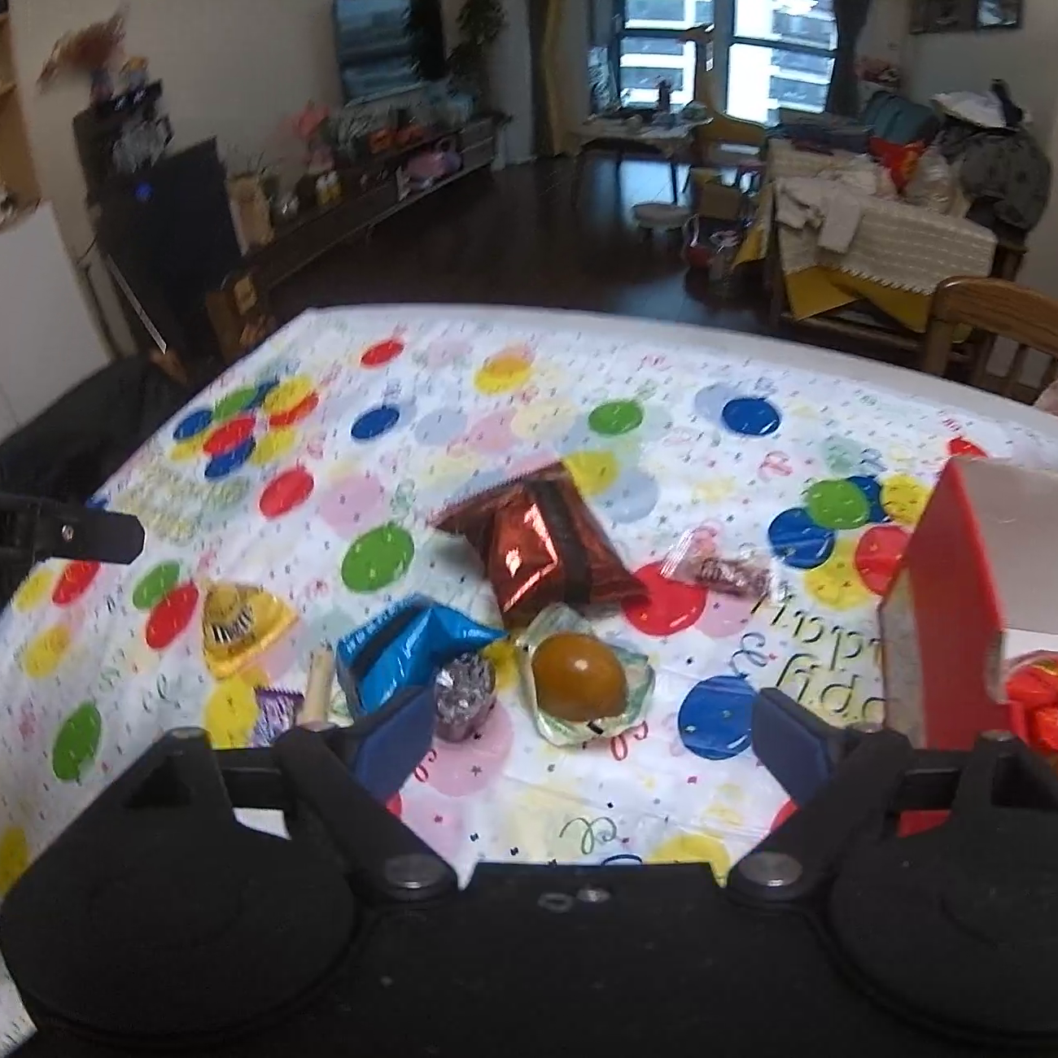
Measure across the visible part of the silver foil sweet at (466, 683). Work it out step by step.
Physical size ≈ 4.0 cm
Endpoints: (466, 653), (466, 740)
Apparent size = 740 − 653 = 87 px
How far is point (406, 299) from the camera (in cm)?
223.4
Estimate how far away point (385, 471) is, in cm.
39.6
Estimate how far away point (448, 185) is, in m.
3.492
